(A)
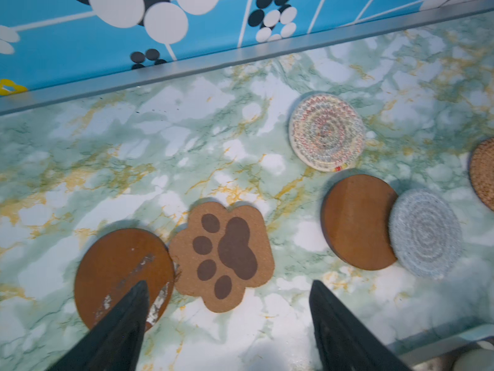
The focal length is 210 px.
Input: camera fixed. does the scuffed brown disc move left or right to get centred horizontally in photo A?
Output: left
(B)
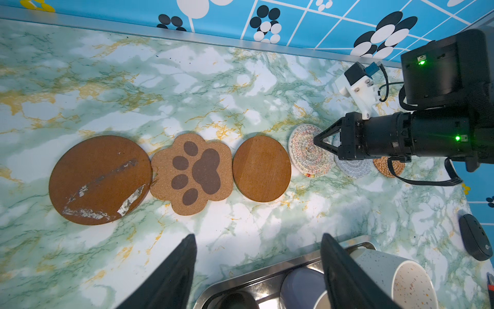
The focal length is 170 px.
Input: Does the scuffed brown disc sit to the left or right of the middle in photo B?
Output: left
